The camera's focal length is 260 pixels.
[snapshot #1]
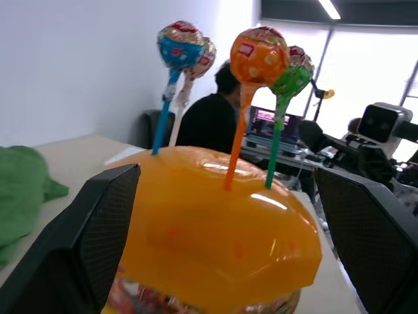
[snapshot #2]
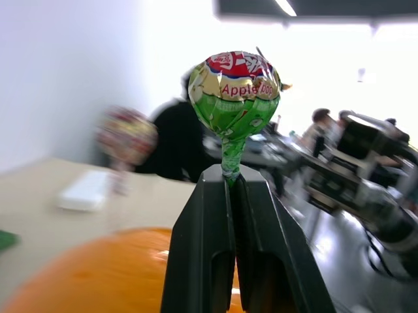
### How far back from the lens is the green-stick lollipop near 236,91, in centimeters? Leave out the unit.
7.4

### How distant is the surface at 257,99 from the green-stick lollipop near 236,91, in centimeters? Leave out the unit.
0.7

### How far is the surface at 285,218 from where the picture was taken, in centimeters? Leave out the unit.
6.6

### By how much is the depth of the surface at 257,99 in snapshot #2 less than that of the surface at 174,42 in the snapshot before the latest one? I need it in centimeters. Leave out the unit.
7.9

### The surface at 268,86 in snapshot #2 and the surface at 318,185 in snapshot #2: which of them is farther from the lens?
surface at 318,185 in snapshot #2

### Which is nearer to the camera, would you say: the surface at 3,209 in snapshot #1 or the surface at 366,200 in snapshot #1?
surface at 366,200 in snapshot #1

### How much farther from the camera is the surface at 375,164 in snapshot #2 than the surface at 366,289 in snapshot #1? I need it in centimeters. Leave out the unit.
20.8

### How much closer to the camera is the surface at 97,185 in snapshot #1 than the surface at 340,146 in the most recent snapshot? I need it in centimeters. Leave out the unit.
20.7

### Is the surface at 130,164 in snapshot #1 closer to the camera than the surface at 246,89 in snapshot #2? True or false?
false

